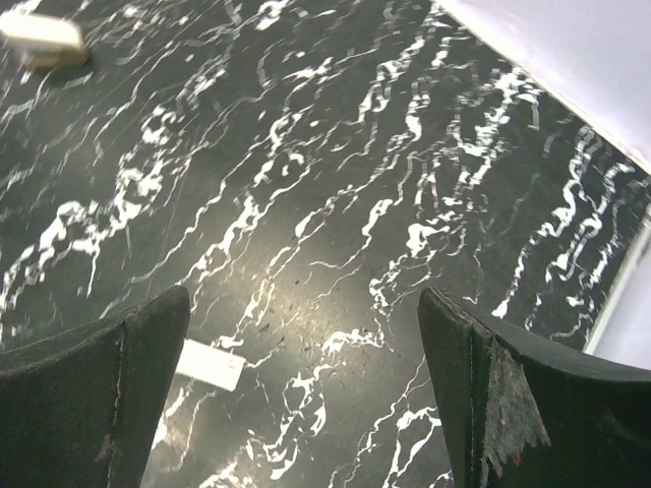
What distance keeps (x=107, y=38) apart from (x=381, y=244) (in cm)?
37.2

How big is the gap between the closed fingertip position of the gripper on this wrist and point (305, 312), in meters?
0.263

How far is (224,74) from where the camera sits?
0.445 m

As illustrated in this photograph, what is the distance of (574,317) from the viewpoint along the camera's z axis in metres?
0.470

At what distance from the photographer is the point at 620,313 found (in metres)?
0.493

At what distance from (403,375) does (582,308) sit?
0.796 feet

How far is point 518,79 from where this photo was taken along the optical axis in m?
0.531

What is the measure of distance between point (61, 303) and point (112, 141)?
16.6 cm

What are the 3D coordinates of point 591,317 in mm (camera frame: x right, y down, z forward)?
(318, 84, 475)

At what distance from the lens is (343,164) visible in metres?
0.451

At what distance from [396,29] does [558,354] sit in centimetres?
52.4

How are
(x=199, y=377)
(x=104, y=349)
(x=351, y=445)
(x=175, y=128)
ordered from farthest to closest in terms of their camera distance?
(x=175, y=128) > (x=351, y=445) > (x=199, y=377) > (x=104, y=349)

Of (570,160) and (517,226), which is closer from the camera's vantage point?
(517,226)

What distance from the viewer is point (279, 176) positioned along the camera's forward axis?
43.3cm

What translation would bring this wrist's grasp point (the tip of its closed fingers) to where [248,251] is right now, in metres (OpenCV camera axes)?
(-0.071, -0.013, 0.259)

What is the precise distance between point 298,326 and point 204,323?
0.091m

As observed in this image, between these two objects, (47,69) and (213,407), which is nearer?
(213,407)

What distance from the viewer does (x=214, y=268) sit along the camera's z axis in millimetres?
398

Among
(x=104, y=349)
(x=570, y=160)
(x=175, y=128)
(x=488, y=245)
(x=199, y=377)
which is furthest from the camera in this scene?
(x=570, y=160)

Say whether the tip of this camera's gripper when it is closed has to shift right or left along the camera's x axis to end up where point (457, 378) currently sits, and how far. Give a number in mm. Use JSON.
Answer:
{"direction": "right", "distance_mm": 44}

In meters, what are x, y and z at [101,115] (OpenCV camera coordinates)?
(-0.232, -0.136, 0.408)

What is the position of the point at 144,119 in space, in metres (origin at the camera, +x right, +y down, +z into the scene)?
(-0.190, -0.134, 0.416)

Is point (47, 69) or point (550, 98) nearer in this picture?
point (47, 69)

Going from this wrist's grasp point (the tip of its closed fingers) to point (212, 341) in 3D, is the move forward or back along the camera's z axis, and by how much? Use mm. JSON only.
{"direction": "forward", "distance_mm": 233}

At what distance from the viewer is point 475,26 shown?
21.06 inches

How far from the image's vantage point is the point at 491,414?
0.090m

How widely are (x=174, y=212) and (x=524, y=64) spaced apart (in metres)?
0.491
